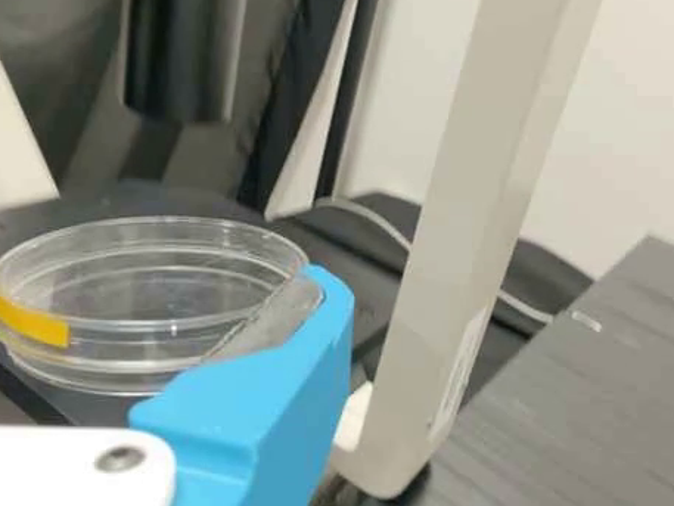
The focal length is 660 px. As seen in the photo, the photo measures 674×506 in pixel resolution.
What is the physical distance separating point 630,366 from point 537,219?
56.1 centimetres

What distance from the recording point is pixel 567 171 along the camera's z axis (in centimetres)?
88.1

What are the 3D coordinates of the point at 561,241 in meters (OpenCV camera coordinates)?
(0.307, -0.017, 0.918)

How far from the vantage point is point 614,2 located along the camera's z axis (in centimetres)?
79.8

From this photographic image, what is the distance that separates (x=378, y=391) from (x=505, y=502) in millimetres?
79

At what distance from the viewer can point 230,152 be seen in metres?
1.217

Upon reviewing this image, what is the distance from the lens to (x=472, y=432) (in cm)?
30.2

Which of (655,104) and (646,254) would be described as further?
(655,104)

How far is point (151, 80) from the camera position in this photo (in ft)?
0.846

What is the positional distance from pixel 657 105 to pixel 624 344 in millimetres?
500

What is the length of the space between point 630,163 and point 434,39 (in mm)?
344

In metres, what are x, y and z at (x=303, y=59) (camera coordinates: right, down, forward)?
(-0.060, -0.340, 1.157)

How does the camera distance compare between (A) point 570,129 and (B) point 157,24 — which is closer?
(B) point 157,24

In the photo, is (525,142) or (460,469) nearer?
(525,142)

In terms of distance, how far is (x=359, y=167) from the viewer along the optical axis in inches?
44.43

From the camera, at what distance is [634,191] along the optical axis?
33.06 inches

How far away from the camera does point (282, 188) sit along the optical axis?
127.0cm

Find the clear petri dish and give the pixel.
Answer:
(140, 351)
